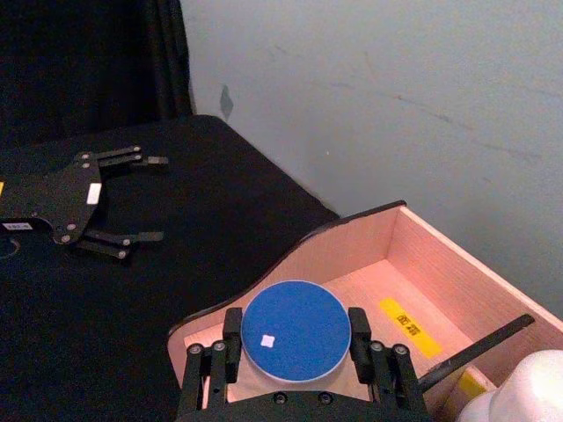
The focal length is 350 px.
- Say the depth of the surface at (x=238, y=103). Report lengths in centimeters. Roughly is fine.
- It's about 66 cm away.
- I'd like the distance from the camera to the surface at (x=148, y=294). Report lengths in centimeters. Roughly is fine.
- That's 36 cm.
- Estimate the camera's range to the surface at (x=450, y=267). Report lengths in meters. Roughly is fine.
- 0.23 m or so.
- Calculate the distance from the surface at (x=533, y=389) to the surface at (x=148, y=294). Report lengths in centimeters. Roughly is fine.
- It's about 34 cm.
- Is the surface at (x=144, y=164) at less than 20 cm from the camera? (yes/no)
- No.
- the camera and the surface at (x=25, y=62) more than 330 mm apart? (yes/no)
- Yes.
